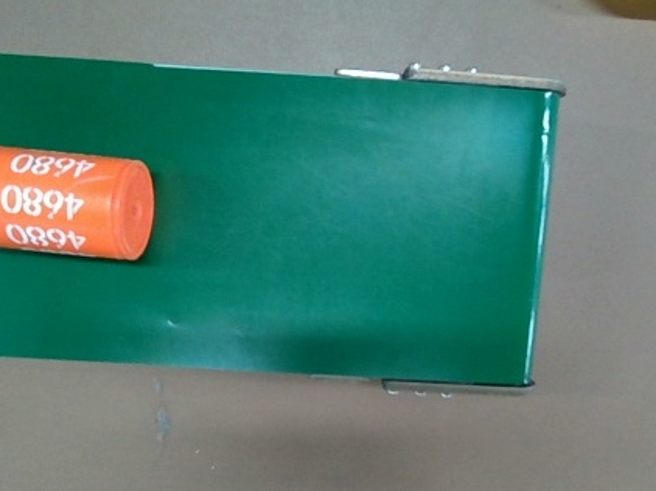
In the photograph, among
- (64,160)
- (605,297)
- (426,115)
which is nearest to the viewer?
(64,160)

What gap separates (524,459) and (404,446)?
7.9cm

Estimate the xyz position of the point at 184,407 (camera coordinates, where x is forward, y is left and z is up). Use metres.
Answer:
(0.382, 0.092, -0.104)

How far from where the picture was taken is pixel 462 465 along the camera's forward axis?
1.241 feet

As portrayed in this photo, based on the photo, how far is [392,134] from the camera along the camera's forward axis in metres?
0.297

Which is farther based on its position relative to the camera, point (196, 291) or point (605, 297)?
point (605, 297)

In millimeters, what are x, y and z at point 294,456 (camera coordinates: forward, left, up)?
(382, 22, -137)

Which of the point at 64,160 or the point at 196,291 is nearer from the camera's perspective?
the point at 64,160

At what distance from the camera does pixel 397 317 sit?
303mm

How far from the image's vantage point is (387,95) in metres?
0.296

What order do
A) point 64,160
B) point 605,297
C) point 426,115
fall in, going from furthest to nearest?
point 605,297
point 426,115
point 64,160

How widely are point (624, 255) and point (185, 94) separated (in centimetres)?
27.3

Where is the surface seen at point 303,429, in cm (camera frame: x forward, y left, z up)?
(38.0, 1.5, -11.9)

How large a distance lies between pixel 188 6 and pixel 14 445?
29.5cm

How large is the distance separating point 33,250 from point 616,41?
33.9cm

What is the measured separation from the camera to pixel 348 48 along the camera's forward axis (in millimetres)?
364

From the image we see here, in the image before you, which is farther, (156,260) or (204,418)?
(204,418)

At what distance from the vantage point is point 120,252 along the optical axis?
0.912 feet

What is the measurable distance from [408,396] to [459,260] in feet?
0.387

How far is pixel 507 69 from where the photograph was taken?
36.1 cm

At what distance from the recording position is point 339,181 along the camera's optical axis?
299 mm

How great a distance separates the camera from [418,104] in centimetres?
29.6

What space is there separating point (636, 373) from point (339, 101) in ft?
0.838
